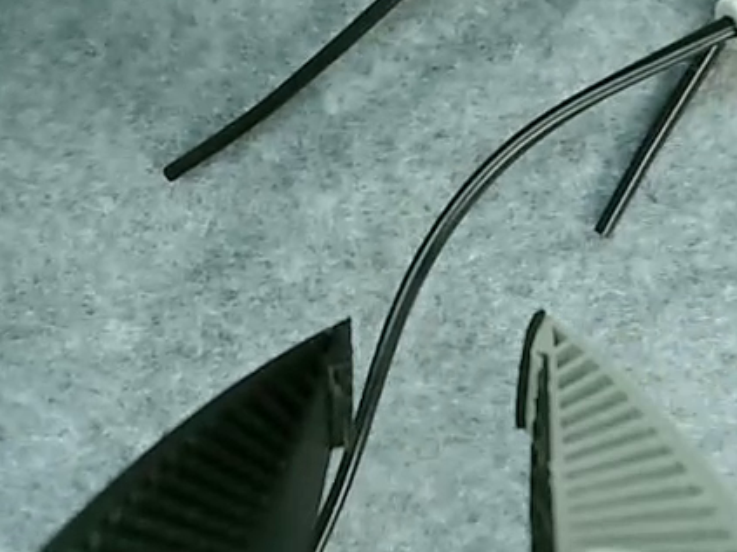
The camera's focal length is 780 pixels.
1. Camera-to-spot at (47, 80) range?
Around 160 millimeters.
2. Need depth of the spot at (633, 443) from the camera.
97 millimeters.
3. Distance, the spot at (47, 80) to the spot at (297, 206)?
It's about 56 millimeters.
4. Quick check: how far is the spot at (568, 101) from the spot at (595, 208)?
That's roughly 36 millimeters.
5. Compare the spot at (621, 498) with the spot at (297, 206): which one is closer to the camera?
Closer: the spot at (621, 498)
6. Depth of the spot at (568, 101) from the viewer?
Roughly 135 millimeters.
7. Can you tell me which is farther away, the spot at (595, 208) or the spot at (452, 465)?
The more distant is the spot at (452, 465).
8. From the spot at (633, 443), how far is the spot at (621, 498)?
11 millimeters or so.
